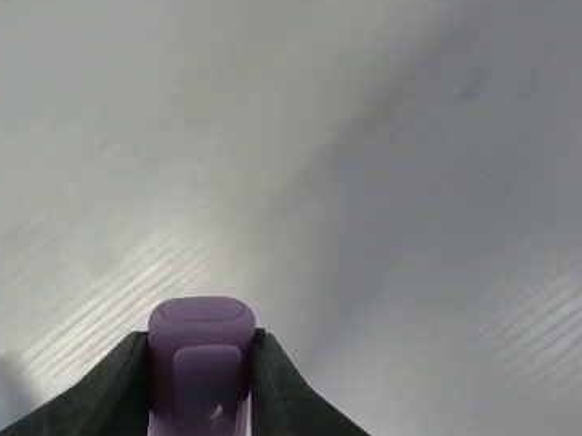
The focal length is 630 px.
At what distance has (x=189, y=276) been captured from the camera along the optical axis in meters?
0.229

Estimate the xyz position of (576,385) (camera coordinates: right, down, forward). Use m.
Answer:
(0.102, 0.061, 0.233)

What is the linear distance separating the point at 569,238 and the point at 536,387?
55 mm

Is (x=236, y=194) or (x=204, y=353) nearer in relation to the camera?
(x=204, y=353)

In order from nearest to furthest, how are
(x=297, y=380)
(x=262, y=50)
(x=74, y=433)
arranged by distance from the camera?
1. (x=74, y=433)
2. (x=297, y=380)
3. (x=262, y=50)

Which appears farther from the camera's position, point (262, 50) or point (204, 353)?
point (262, 50)

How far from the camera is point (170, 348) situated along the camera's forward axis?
0.427 ft

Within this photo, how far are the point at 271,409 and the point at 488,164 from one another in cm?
15.1

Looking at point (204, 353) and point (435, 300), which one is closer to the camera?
point (204, 353)

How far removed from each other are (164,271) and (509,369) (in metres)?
0.130

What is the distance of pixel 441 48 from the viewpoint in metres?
0.218

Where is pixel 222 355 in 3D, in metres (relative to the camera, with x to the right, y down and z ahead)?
(-0.015, 0.029, 0.132)

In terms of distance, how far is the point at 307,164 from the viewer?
22.3cm

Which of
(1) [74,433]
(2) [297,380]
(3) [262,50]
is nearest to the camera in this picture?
(1) [74,433]

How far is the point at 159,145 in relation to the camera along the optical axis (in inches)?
8.77

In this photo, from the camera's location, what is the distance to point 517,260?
0.227 m

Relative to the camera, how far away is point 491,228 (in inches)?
8.88

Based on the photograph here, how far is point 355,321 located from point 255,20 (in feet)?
0.363

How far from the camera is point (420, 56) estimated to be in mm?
218

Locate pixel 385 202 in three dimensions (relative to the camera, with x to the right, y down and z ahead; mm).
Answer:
(32, -5, 225)

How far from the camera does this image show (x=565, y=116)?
0.220m

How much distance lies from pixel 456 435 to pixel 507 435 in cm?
1.8

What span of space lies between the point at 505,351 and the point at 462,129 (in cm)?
8.1
